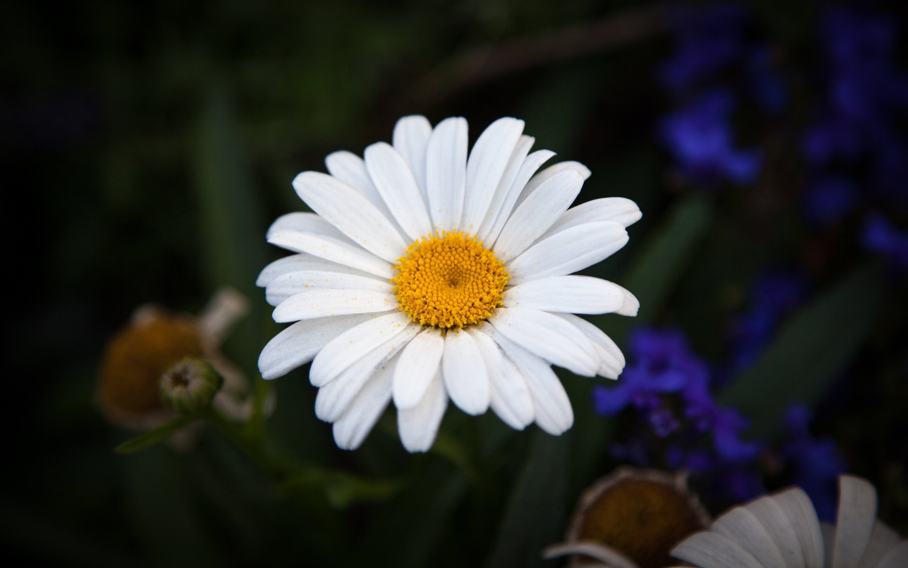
1. Teleop here, how wide is the yellow flower center located at [449, 281] so I can set the jaws in mm?
21
2. How far would I have to move to get from the yellow flower center located at [449, 281] to the white petal located at [332, 251] in a straight line in mm?
22
